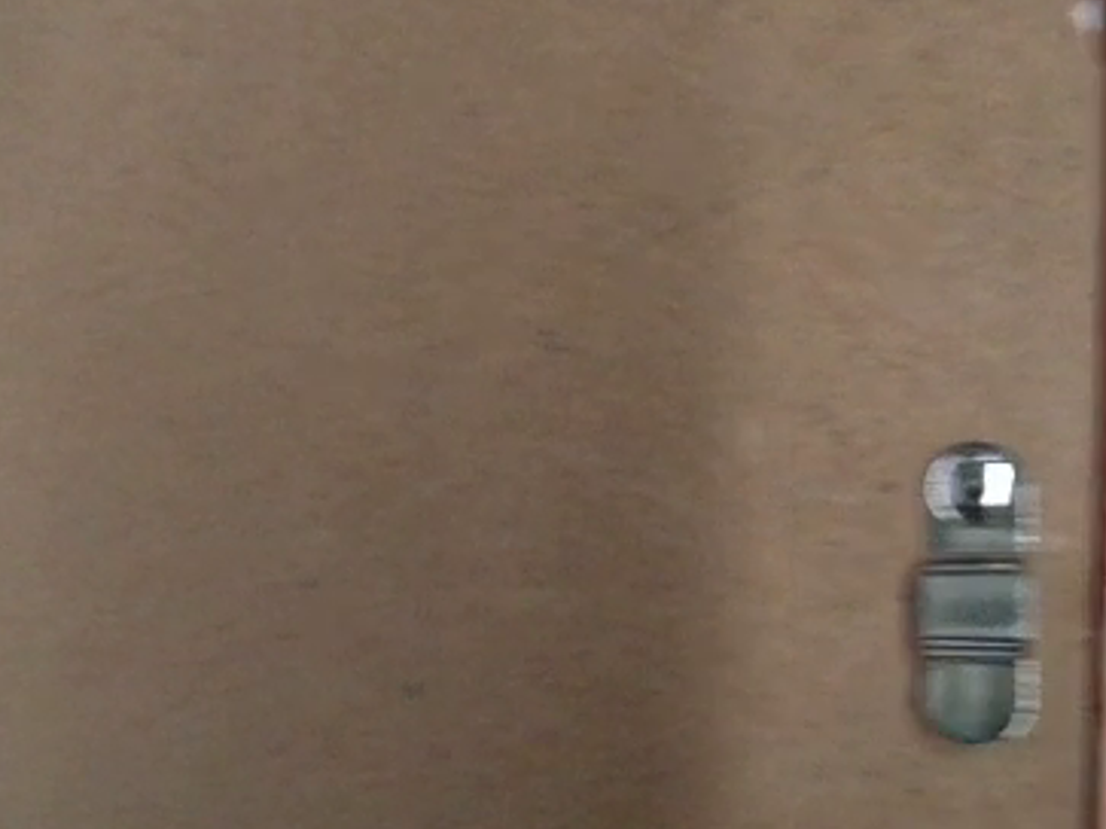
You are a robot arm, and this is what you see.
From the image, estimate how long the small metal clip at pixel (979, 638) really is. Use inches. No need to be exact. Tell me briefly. It measures roughly 1 in.
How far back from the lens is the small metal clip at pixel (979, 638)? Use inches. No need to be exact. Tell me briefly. The depth is 4 in.
